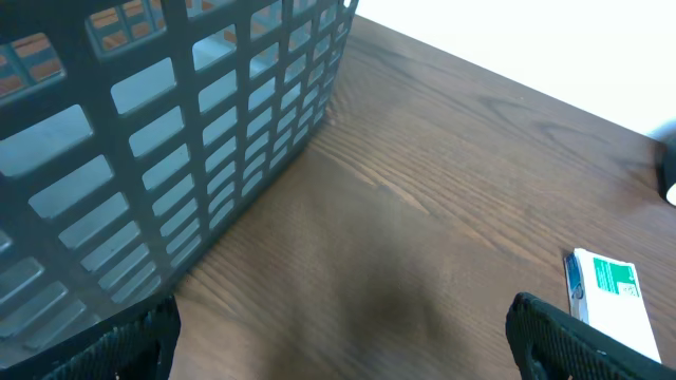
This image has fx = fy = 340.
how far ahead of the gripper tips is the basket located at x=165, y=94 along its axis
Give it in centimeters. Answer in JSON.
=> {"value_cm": 6.4}
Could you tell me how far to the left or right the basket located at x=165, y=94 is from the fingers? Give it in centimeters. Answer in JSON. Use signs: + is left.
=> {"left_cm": 6.7}
